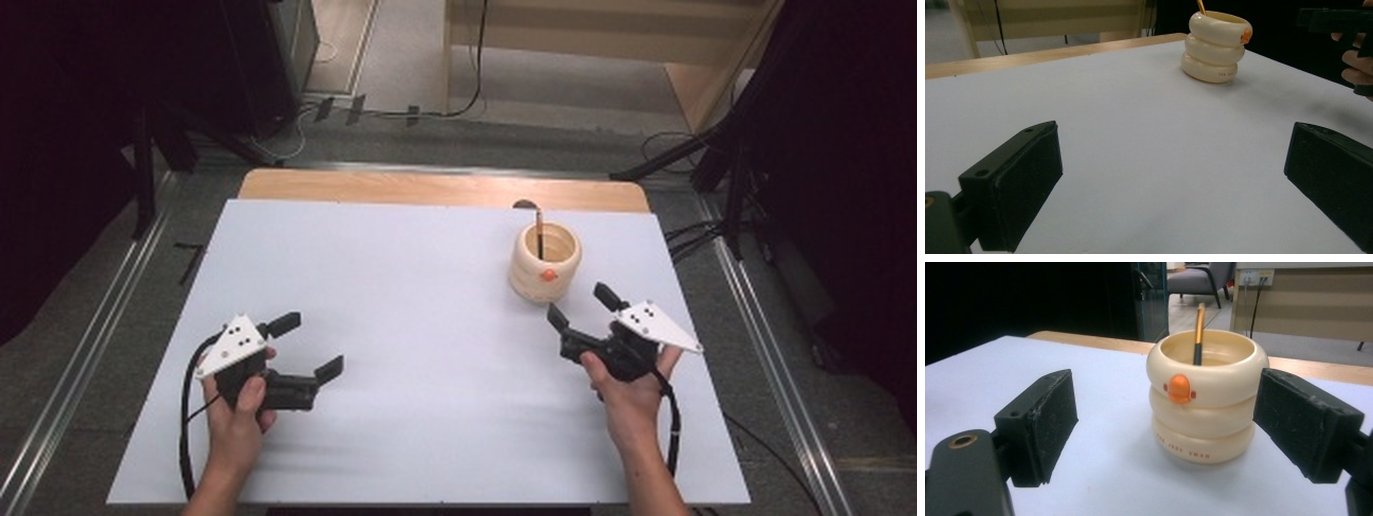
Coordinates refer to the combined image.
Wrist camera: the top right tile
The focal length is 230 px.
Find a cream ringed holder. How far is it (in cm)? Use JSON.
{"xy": [1216, 47], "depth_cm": 35.8}
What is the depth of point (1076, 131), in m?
0.249
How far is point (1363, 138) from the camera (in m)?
0.319
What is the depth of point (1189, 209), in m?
0.192
